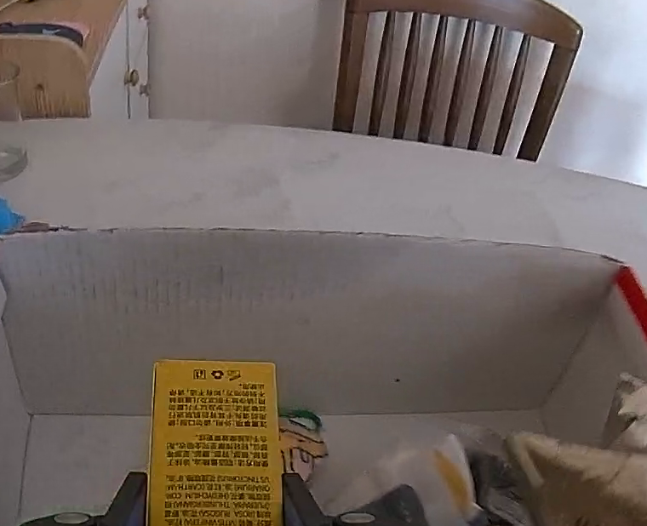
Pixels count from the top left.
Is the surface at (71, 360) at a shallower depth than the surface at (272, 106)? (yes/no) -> Yes
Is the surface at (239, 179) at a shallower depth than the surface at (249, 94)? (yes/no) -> Yes
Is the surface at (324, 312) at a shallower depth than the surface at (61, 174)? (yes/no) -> Yes
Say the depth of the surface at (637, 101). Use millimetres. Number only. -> 1290
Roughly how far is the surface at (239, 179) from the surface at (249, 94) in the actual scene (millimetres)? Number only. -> 769
